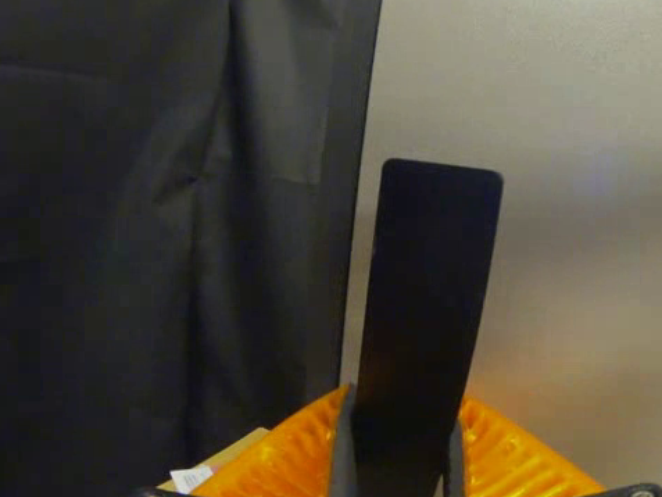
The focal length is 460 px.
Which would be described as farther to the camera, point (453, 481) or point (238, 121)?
point (238, 121)

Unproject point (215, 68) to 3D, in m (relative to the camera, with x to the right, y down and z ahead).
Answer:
(-0.277, -0.452, 0.917)

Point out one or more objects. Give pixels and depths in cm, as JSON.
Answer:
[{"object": "grey cabinet door", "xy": [647, 143], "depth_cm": 9.4}]

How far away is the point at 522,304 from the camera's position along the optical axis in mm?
120

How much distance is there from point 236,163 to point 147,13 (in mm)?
433

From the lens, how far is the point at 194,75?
0.88 m

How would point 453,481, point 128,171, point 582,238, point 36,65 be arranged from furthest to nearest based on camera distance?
point 128,171 → point 36,65 → point 582,238 → point 453,481

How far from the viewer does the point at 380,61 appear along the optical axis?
0.12m

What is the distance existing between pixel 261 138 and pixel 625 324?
79.3 cm

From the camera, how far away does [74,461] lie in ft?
2.21

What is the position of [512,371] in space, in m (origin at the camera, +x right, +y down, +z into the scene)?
(0.054, 0.045, 0.125)

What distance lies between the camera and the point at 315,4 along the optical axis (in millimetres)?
843

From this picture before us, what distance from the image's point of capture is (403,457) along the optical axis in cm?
10.8

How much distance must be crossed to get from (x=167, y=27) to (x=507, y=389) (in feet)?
3.29

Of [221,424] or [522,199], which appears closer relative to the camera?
[522,199]

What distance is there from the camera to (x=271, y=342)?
31.49 inches

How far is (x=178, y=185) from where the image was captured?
85.8cm

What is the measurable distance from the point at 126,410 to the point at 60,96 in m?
0.68
